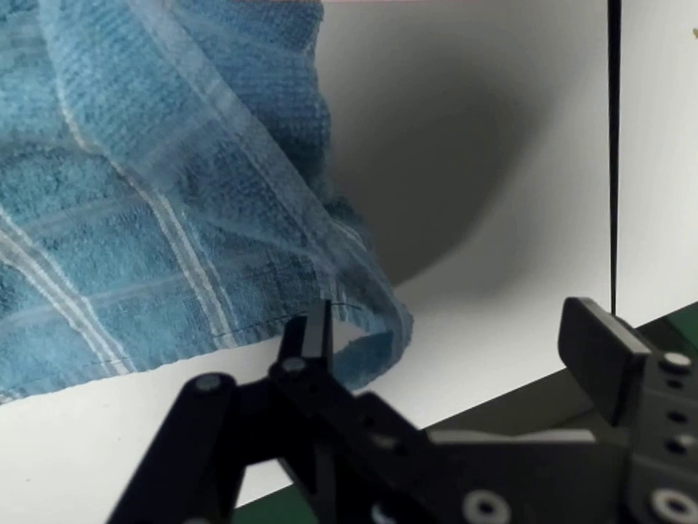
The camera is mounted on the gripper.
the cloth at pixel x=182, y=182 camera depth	0.140 metres.
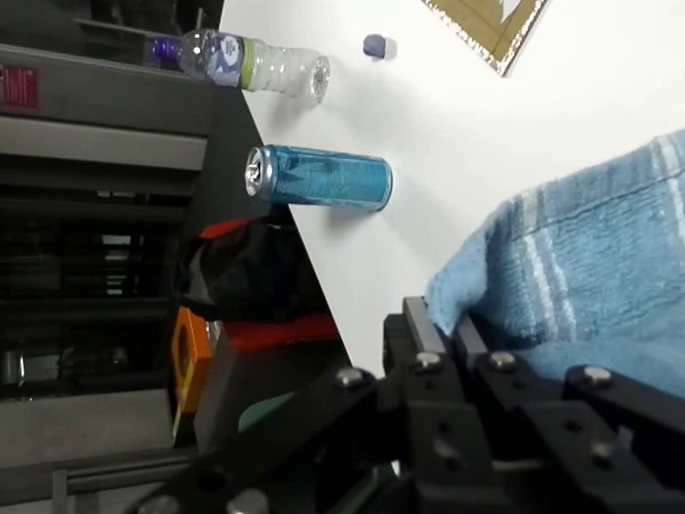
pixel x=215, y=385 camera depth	1.601 metres.
